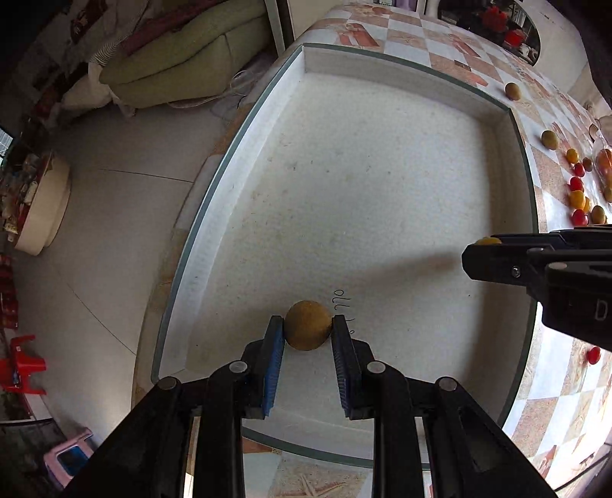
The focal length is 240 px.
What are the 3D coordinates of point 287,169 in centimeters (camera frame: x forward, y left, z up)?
(16.0, 1.5, 6.6)

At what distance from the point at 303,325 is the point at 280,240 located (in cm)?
5.9

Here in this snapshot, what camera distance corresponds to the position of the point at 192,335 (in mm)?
139

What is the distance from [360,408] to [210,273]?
119 millimetres

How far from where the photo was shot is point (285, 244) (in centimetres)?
14.7

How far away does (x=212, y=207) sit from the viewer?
130mm

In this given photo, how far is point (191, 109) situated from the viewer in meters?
0.986

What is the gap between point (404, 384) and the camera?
0.065 meters

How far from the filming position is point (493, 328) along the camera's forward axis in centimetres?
12.2

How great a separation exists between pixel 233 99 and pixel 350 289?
124.4cm

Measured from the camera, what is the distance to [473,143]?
0.153 metres

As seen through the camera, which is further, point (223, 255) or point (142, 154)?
point (142, 154)

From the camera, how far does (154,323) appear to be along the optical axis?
0.146 m

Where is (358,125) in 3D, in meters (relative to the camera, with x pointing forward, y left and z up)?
(0.164, -0.040, 0.109)

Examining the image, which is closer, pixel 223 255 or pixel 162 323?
pixel 162 323

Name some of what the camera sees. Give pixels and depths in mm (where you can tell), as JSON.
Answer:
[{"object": "yellow tomato", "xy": [487, 240]}, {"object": "sofa", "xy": [184, 58]}, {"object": "red stool", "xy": [23, 360]}, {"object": "white tray", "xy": [383, 184], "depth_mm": 150}, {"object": "round brown fruit", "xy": [308, 325], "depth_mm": 112}]

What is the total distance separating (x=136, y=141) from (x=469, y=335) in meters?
1.623

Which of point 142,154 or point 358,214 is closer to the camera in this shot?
point 358,214
